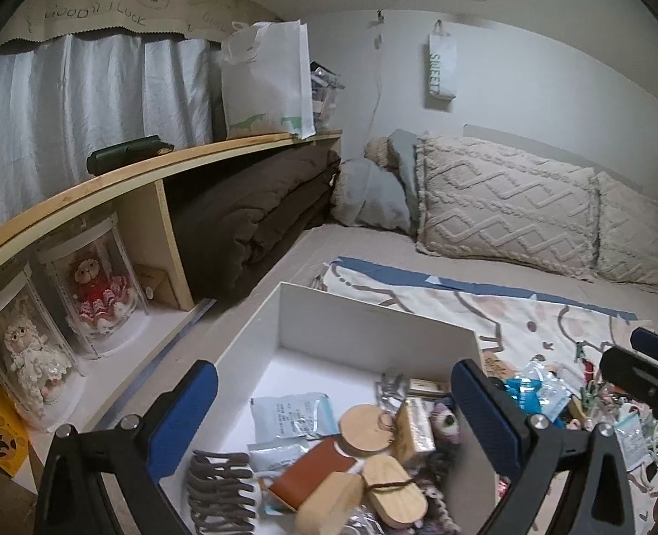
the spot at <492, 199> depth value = 0.70 metres
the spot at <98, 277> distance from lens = 0.38 metres
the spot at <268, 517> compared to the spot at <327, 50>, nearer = the spot at <268, 517>
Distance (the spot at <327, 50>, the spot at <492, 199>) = 1.00 metres
